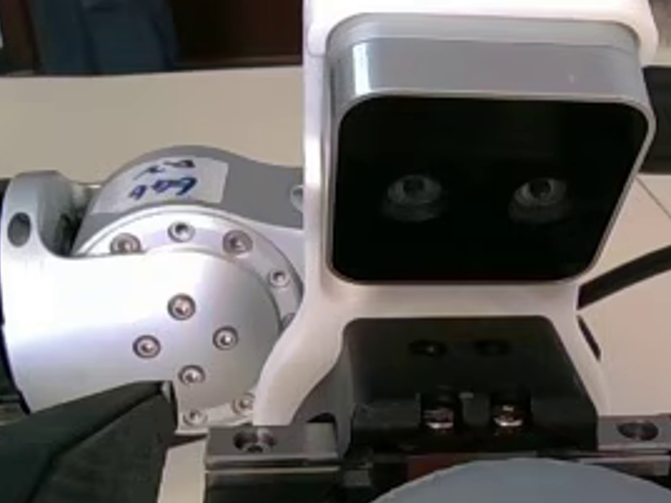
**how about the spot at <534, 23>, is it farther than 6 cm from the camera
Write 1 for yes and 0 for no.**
1

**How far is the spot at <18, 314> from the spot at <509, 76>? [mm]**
About 121 mm.

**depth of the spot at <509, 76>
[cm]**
About 12 cm.

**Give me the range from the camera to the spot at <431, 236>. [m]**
About 0.14 m.

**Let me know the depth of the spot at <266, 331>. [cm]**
About 20 cm.

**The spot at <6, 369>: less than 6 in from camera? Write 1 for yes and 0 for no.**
0

